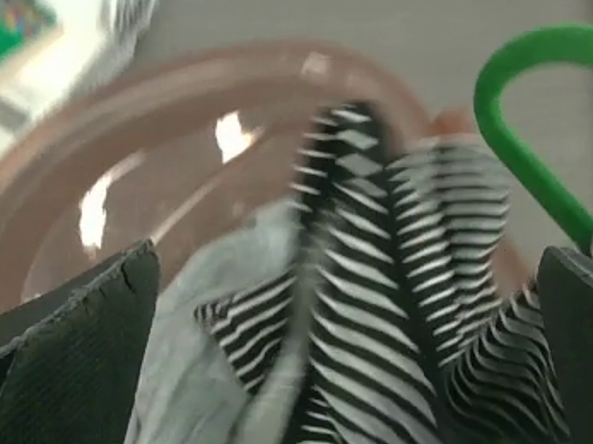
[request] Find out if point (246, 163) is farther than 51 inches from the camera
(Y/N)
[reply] N
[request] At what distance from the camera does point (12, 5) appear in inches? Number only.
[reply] 21.7
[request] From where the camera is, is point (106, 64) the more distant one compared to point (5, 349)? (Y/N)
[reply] Y
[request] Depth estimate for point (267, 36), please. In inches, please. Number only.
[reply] 24.9
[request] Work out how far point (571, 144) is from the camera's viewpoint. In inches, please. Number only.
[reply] 25.2
